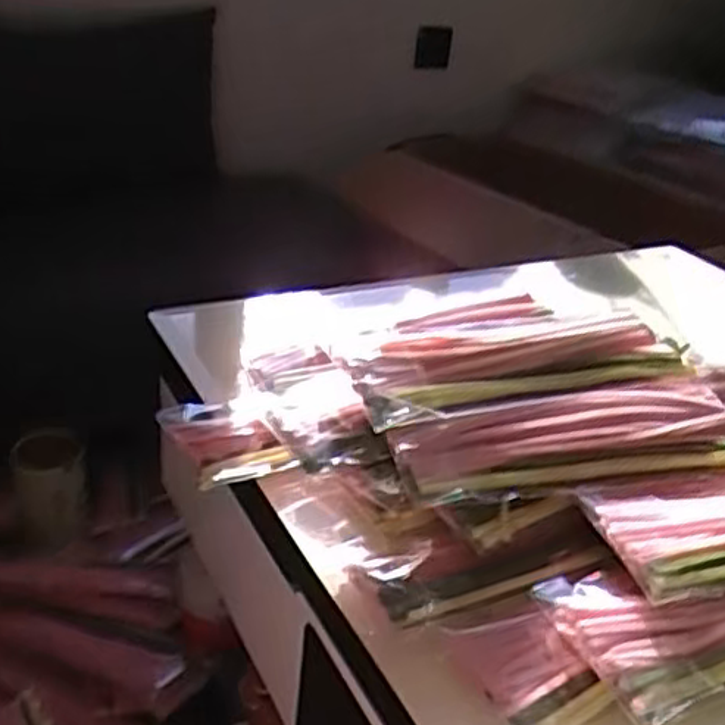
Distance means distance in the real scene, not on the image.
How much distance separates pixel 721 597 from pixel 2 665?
0.891m

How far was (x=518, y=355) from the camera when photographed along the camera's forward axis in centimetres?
68.3

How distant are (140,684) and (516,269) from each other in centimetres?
69.2

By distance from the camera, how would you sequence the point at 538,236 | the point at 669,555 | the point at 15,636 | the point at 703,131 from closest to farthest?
the point at 669,555 < the point at 15,636 < the point at 538,236 < the point at 703,131

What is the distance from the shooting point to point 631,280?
117.2 centimetres

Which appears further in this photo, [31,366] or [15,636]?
[31,366]

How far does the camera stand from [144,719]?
1039 millimetres

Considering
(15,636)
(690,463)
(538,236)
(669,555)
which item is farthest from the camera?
(538,236)

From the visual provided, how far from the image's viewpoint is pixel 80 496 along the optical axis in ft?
4.283

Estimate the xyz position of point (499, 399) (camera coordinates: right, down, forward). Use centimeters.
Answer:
(10.1, 2.7, 64.4)

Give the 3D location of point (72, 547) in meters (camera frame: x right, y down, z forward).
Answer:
(-0.438, 0.280, 1.322)

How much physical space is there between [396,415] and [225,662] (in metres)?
0.553

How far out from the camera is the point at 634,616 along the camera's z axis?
0.531 m

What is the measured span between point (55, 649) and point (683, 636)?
80.6 cm

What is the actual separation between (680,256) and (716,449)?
0.705m

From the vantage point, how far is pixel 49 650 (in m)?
1.071

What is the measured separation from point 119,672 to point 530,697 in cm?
67.4

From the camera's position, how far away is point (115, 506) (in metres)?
1.321

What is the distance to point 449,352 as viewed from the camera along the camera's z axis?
0.649m

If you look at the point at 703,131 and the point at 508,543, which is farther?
the point at 703,131

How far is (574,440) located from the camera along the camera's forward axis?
64.3cm

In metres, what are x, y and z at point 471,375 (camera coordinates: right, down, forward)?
(0.080, 0.010, 0.646)

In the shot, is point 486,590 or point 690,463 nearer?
point 486,590
